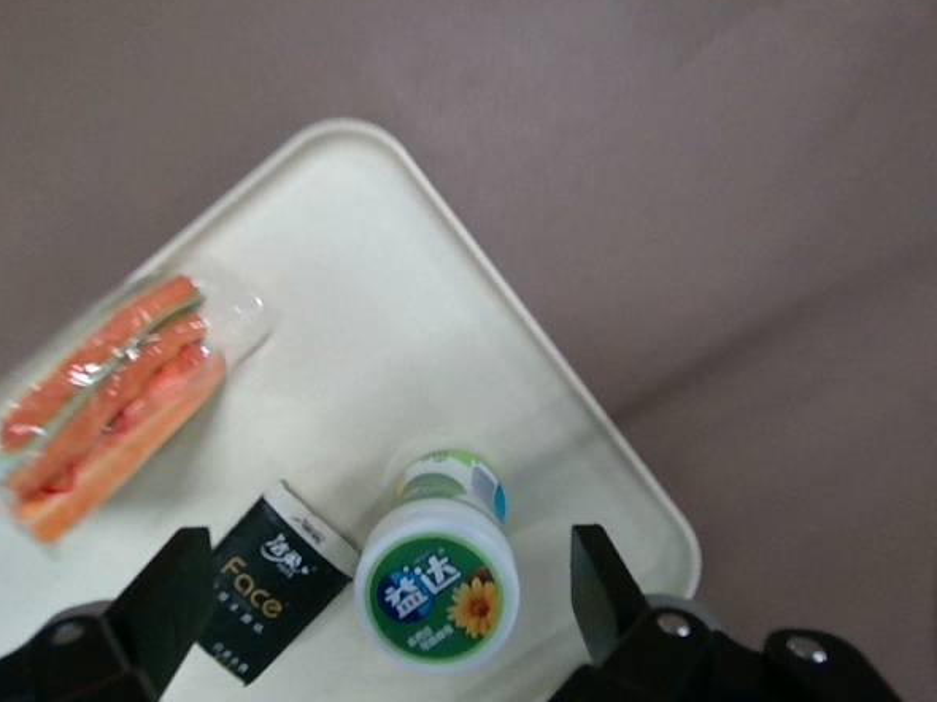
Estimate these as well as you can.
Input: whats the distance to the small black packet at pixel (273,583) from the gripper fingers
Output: around 13.5 centimeters
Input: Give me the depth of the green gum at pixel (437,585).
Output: around 18.9 centimeters
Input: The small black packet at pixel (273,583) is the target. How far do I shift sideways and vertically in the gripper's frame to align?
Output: 6.0 centimeters left, 7.2 centimeters down
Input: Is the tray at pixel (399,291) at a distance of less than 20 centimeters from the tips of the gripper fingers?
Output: yes
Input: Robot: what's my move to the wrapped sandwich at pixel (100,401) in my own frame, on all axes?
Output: 11.1 centimeters left, 1.7 centimeters up, 6.5 centimeters forward
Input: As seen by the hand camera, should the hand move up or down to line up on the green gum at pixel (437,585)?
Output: down
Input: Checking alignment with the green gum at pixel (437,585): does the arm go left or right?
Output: right
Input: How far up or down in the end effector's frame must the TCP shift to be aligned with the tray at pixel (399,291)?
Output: 5.1 centimeters up
